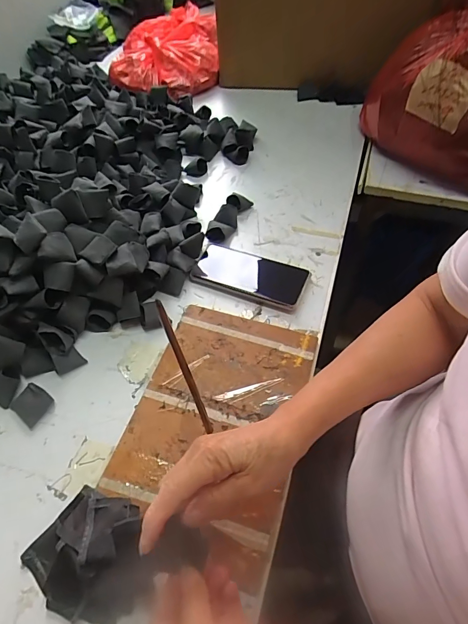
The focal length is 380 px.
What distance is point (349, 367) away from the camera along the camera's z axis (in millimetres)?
340

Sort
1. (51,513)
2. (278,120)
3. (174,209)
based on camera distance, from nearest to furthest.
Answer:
(51,513)
(174,209)
(278,120)

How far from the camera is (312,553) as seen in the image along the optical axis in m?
0.552

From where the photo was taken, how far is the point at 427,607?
0.287m

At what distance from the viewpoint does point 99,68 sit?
927 mm

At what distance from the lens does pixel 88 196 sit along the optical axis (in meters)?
0.519

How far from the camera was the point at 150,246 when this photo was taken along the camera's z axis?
1.731 feet

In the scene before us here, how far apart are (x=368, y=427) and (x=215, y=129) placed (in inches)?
23.52

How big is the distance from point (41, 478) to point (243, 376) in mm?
242

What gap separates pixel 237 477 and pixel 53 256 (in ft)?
1.135

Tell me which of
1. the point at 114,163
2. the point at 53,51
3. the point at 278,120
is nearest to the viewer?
the point at 114,163

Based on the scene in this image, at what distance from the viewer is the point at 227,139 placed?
71.8cm

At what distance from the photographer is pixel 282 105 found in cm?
83.3

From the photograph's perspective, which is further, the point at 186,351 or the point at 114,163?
the point at 114,163

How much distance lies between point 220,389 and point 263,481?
0.167 m

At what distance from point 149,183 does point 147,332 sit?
0.262m

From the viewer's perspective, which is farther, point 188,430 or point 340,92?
point 340,92

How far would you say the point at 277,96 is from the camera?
33.43 inches

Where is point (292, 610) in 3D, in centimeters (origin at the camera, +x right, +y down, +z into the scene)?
(7.9, 40.0, 50.5)

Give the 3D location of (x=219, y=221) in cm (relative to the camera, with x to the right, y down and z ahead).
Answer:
(-2.4, -14.4, 60.2)

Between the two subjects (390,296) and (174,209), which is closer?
(174,209)

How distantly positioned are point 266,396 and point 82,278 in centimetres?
27.0

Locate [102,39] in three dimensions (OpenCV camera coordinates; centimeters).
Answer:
(-34.5, -71.7, 99.3)
